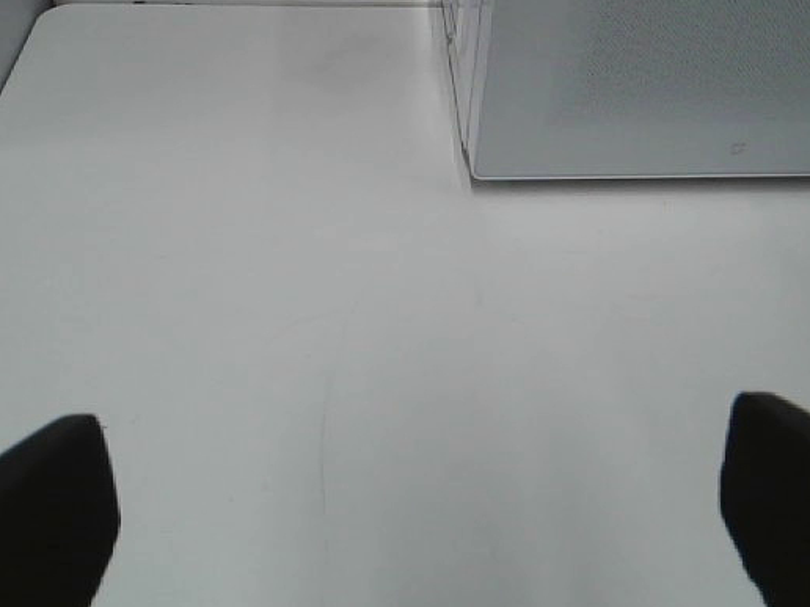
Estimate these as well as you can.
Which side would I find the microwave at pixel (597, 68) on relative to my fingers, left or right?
Right, I think.
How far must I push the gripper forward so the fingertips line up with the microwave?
The microwave is 0.396 meters ahead.
